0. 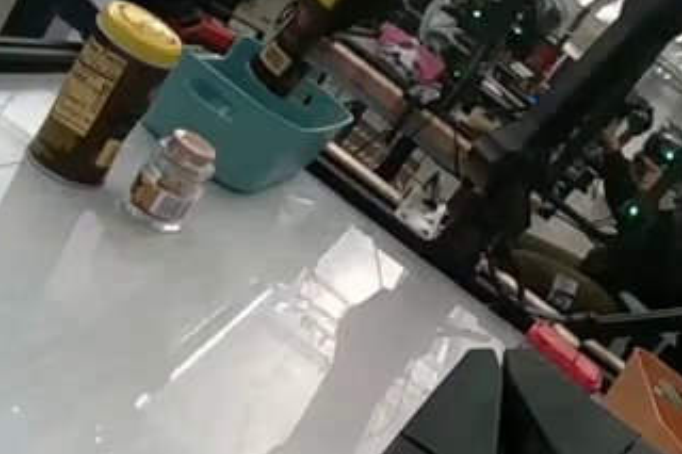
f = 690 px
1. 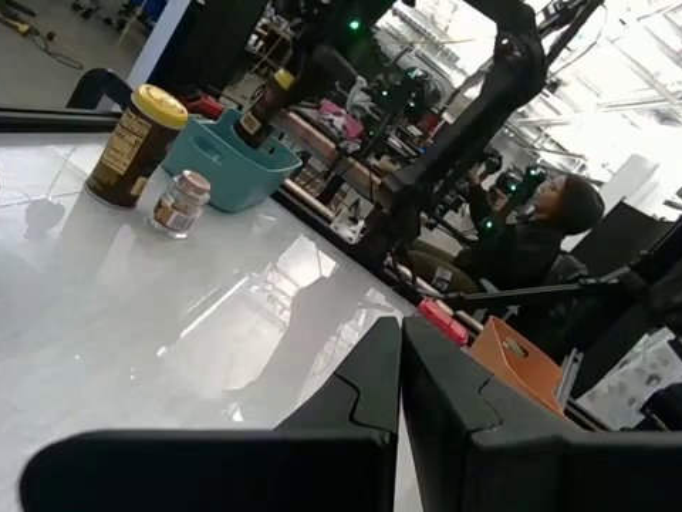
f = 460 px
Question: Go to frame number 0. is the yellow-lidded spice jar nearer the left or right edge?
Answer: left

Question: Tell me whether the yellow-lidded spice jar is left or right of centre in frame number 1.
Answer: left

